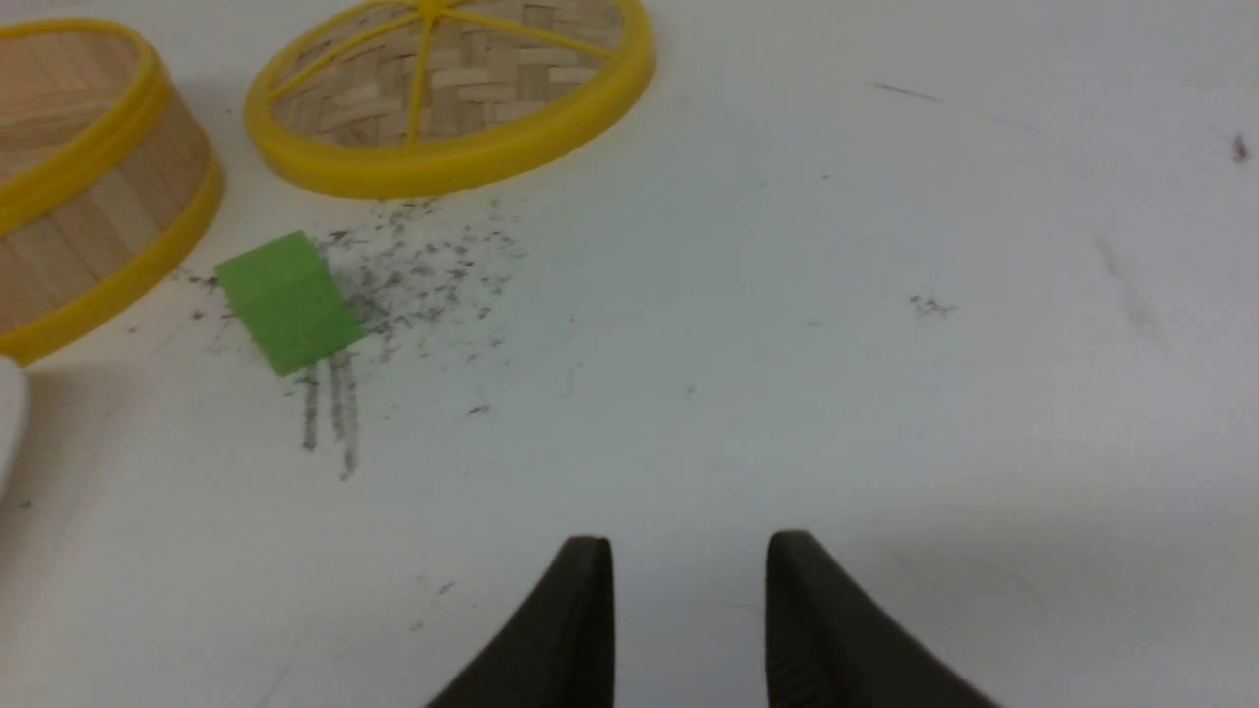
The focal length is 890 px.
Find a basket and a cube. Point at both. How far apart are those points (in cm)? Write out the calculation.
Basket: pixel (430, 94), depth ≈ 42.6 cm
Cube: pixel (277, 283), depth ≈ 31.8 cm
Offset in the image plane ≈ 10.4 cm
Depth offset = 42.6 − 31.8 = 10.8 cm
Distance = √(offset in the image plane² + depth offset²) = √(10.4² + 10.8²) = 15.0 cm
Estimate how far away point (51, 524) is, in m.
0.30
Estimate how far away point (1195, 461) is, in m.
0.25
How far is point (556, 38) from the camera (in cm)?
45.0
